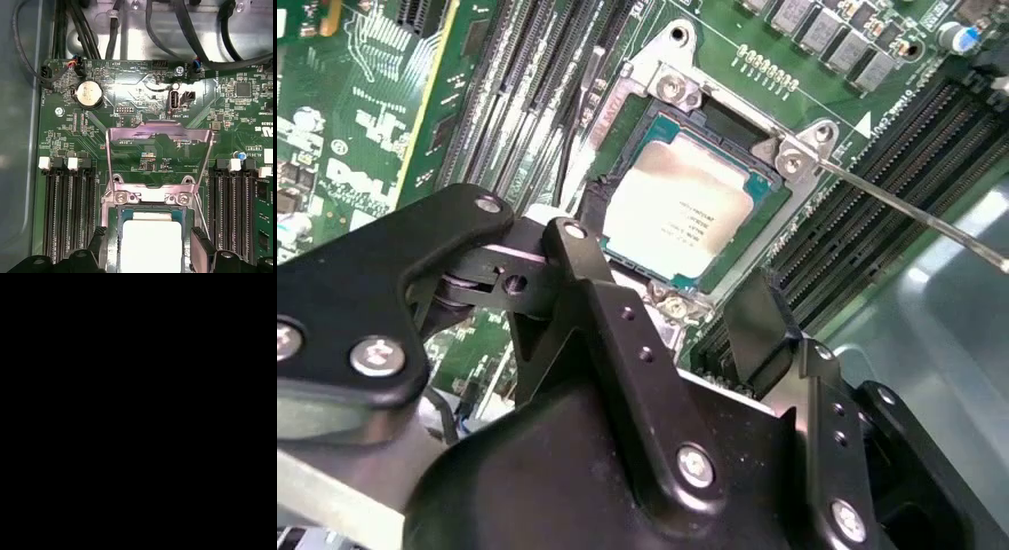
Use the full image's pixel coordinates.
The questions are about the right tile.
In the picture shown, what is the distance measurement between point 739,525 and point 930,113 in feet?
0.448

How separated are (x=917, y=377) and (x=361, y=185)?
207 millimetres

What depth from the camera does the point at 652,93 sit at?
136mm

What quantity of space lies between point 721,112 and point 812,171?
3.7 centimetres

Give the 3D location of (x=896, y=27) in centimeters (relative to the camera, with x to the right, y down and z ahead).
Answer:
(7.3, -7.0, 12.9)

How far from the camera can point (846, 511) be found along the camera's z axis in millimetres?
69

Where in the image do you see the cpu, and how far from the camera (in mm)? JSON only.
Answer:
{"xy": [683, 212], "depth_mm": 155}

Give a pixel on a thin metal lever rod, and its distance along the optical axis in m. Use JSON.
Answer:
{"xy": [918, 212], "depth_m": 0.106}

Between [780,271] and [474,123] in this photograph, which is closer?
[474,123]

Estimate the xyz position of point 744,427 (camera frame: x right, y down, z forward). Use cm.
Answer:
(1.9, 2.9, 8.4)

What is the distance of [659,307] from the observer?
18.1cm

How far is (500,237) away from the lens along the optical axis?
3.98 inches

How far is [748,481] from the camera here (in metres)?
0.074

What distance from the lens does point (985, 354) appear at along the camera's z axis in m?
0.136

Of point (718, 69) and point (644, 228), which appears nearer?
point (718, 69)

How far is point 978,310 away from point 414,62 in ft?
0.641

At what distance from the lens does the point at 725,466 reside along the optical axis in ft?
0.212

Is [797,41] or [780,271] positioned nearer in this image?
[797,41]

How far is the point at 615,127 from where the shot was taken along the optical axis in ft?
0.481
